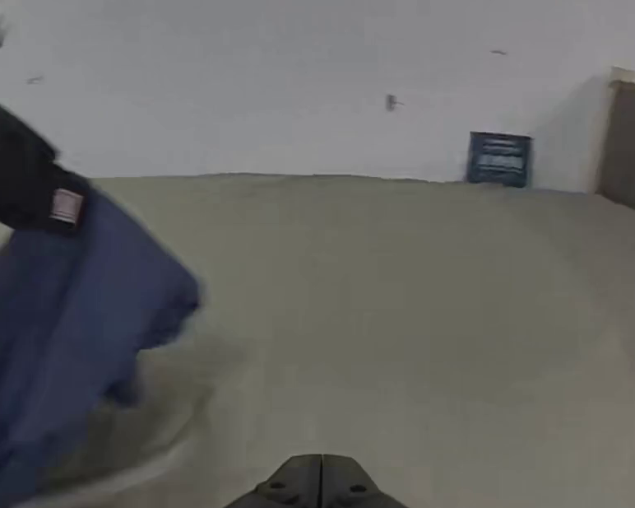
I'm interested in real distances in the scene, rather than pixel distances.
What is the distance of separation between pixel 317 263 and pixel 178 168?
67.6cm

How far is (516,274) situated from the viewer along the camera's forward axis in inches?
26.25

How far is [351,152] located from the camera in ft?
3.889

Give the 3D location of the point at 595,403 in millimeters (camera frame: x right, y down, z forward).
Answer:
(295, 159, 422)

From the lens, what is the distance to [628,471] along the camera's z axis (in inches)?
13.49

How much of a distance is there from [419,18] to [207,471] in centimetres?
107.2

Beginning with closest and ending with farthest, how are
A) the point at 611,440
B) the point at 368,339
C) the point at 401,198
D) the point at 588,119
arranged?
the point at 611,440 < the point at 368,339 < the point at 401,198 < the point at 588,119

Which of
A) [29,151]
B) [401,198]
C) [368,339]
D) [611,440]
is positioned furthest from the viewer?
[401,198]

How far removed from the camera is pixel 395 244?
770 mm

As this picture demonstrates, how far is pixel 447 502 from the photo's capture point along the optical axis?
0.335 m

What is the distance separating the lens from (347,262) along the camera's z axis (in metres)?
0.707

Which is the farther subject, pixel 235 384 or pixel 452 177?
pixel 452 177

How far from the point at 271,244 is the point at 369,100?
0.561 m

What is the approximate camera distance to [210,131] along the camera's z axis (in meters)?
1.166

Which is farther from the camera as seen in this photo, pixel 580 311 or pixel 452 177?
pixel 452 177

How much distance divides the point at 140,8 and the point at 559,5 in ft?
3.531

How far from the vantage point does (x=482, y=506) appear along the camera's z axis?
0.329 m

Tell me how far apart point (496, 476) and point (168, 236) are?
0.630m

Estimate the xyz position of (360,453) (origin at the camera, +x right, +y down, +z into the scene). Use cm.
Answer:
(3.7, 17.3, 38.2)

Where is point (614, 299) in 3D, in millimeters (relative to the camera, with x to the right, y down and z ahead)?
(429, 65, 585)

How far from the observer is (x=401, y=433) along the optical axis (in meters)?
0.403

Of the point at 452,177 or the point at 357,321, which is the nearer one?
the point at 357,321

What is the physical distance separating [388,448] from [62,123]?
1.213 metres
